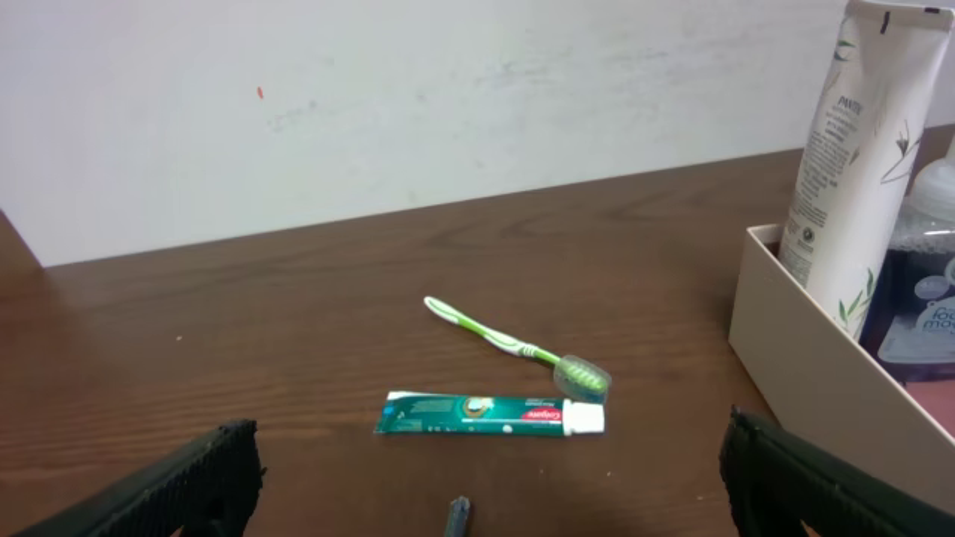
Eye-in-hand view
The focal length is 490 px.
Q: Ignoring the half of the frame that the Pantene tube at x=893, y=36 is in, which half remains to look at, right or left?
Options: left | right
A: left
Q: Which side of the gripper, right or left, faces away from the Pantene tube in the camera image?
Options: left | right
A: left
